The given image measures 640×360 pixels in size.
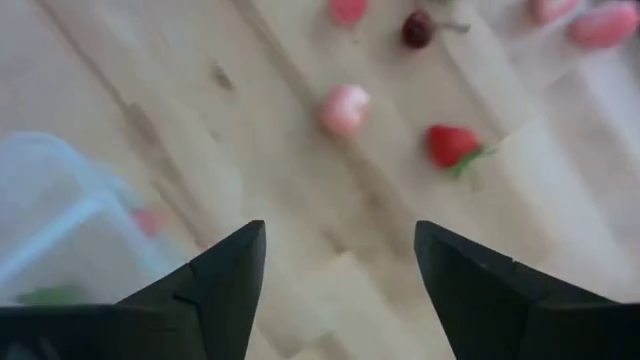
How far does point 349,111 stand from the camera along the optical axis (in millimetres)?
209

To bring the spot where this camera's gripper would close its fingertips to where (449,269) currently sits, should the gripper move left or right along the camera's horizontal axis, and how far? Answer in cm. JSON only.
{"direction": "right", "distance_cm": 2.4}

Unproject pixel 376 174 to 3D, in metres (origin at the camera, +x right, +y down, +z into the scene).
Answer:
(0.042, -0.005, 0.240)

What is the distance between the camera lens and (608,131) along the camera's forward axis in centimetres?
24.7

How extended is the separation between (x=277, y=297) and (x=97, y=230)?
5.48 inches

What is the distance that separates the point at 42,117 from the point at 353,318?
0.268 meters

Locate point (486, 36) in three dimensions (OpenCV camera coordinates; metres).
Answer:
(0.124, -0.107, 0.239)

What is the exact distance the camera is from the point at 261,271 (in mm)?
96

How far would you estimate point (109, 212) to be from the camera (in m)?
0.232

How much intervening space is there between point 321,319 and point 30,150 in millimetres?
242

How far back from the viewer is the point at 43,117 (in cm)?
22.7

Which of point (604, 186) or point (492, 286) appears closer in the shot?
point (492, 286)

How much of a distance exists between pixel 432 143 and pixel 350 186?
0.225 ft

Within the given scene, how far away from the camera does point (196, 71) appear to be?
0.231 m

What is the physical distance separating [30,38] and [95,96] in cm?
5.8

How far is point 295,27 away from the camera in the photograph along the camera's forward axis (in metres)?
0.233

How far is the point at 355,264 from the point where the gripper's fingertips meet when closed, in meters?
0.142

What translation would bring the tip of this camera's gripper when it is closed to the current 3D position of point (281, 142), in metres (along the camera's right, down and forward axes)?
(-0.038, -0.046, 0.127)

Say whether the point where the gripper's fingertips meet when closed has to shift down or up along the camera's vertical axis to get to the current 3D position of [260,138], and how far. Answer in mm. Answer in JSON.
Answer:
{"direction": "up", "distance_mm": 49}

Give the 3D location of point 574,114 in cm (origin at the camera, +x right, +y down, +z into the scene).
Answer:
(19.4, -5.0, 24.5)

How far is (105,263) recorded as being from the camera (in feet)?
0.769

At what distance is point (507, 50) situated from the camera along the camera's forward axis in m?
0.240

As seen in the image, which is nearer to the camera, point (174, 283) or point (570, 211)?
point (174, 283)

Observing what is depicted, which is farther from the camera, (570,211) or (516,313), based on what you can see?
(570,211)

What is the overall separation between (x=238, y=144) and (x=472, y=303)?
192 mm
